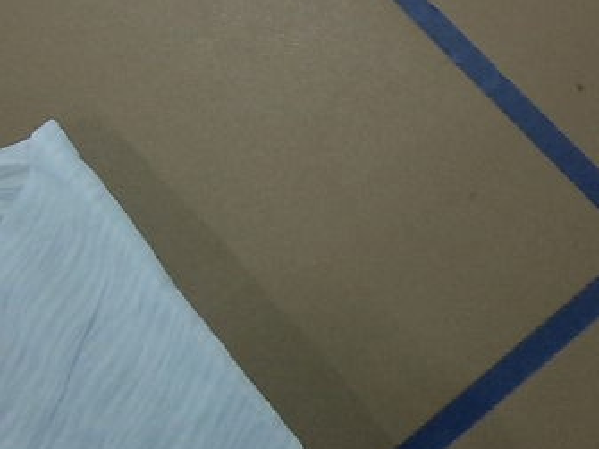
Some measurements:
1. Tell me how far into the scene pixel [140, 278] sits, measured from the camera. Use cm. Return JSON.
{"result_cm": 29.0}
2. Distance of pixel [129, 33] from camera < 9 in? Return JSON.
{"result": false}
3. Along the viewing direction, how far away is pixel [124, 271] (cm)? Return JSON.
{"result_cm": 29.2}
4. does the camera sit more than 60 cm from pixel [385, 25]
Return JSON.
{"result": false}
